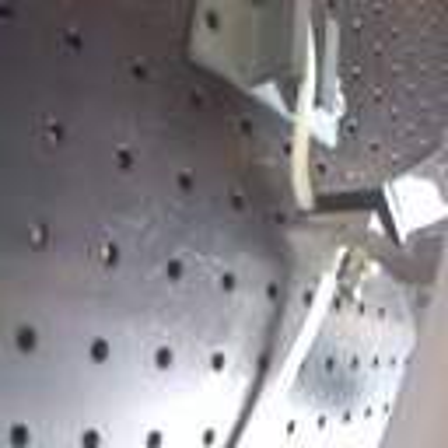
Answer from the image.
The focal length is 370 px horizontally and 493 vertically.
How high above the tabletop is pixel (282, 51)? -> 2 cm
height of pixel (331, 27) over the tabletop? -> 3 cm
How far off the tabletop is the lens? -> 11 cm
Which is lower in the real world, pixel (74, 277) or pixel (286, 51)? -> pixel (74, 277)
